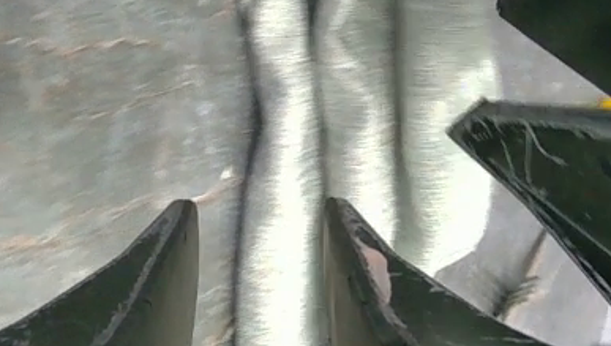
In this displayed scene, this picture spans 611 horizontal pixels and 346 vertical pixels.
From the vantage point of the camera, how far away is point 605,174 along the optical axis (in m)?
0.16

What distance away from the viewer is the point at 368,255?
11.0cm

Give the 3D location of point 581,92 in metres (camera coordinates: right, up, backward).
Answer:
(0.209, 0.062, -0.527)

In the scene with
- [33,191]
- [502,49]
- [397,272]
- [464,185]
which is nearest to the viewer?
[397,272]

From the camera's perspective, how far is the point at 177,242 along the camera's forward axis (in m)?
0.12

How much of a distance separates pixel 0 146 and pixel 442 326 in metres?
0.13

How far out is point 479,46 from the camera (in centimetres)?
26.6

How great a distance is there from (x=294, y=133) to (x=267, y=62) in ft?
0.09

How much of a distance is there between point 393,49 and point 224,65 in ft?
0.23

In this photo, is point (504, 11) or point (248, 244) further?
point (248, 244)

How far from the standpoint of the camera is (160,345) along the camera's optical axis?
0.344ft

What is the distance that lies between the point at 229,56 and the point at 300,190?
0.05 m

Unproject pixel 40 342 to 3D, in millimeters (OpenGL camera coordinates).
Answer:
(-30, -19, -75)

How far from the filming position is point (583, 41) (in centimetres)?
22.7

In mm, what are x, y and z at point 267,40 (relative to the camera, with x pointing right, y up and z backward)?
(-13, 45, -230)

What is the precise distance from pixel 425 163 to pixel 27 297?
15.3 centimetres

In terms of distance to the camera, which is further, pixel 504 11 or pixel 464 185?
pixel 464 185

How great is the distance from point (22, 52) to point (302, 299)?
0.14 meters

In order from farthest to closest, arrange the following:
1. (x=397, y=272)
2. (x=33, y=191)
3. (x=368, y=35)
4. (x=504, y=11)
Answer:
(x=368, y=35)
(x=504, y=11)
(x=33, y=191)
(x=397, y=272)

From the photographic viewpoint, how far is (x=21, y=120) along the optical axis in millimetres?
175

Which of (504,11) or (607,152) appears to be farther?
(504,11)

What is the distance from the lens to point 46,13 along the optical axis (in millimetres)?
173

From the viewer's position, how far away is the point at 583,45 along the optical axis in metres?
0.23
